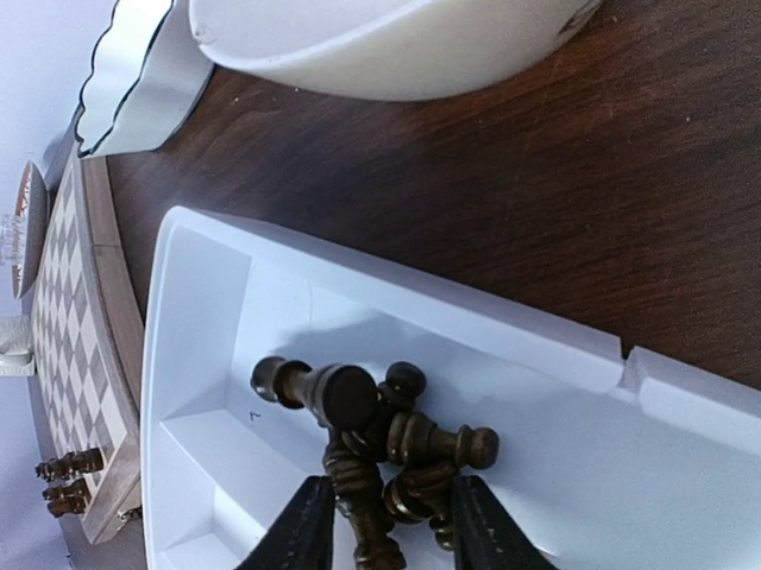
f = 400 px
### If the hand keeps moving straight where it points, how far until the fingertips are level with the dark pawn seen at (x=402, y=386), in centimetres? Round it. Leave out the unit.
2

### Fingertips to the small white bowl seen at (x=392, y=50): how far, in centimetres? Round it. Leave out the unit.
10

